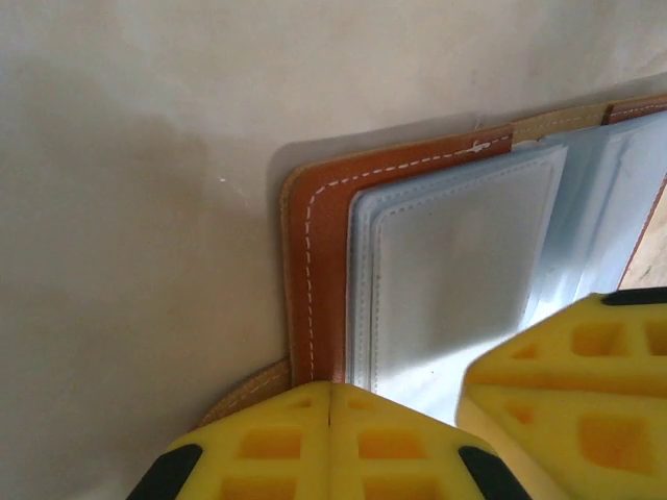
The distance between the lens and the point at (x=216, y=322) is 0.07 m.
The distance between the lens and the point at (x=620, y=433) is 0.07 m.
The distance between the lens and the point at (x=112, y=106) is 0.05 m.
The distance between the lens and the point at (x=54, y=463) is 0.07 m.
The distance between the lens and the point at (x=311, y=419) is 0.07 m.
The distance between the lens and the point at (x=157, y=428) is 0.08 m.
